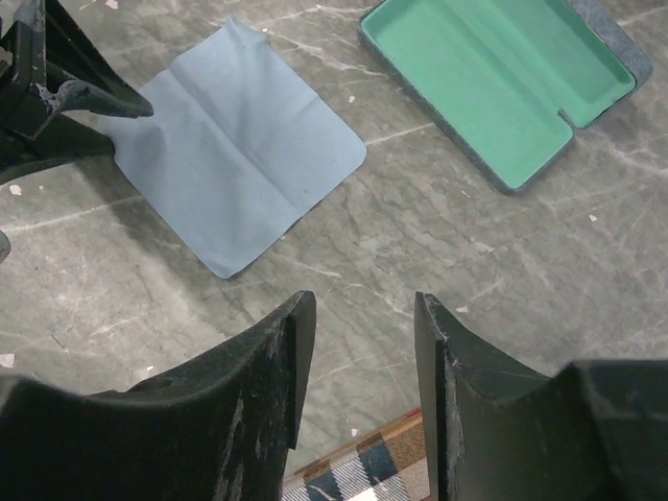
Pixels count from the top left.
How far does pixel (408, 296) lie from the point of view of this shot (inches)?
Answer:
11.8
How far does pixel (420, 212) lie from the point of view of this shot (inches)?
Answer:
12.1
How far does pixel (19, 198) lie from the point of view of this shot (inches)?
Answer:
12.2
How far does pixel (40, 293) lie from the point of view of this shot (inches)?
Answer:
11.9
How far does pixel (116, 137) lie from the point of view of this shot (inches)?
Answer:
12.4
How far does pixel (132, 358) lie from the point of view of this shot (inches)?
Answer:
11.7
